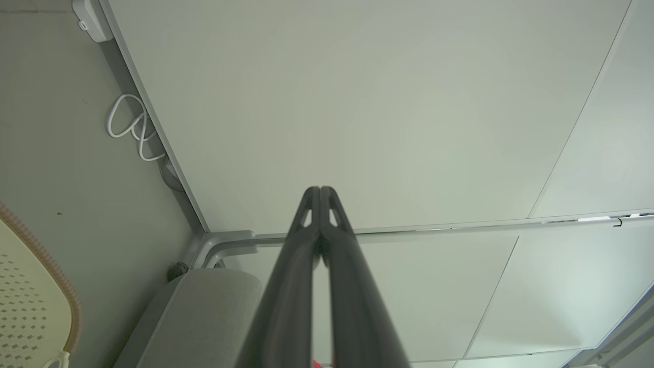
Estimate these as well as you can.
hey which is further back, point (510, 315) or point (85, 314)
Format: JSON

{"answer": "point (510, 315)"}

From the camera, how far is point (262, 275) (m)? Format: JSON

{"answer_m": 1.071}

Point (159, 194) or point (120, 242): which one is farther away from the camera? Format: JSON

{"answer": "point (159, 194)"}

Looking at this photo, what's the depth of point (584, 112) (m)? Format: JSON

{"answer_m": 0.661}

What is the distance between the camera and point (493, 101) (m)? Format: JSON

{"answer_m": 0.652}

